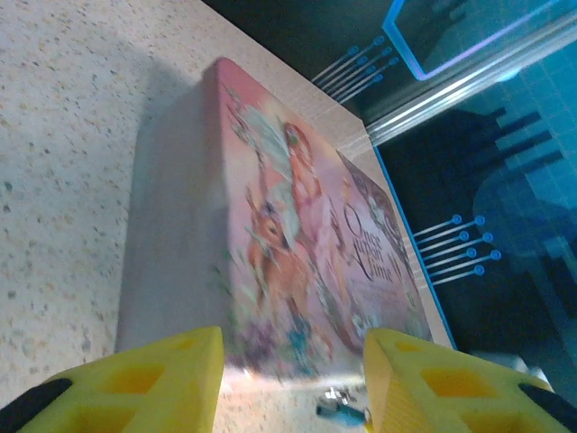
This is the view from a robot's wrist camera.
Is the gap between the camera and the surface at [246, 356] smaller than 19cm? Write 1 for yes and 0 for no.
1
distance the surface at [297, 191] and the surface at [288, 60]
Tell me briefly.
My estimate is 40.7cm.
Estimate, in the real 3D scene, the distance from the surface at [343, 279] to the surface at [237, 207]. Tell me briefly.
Around 9.0cm, point to point.
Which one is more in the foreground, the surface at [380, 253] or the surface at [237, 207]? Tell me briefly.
That's the surface at [237, 207].
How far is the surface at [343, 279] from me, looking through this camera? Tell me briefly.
Approximately 21.4cm.
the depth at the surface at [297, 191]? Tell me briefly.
About 21.0cm.
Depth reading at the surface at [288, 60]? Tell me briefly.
Its depth is about 54.7cm.
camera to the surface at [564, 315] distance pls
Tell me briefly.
61.6cm.
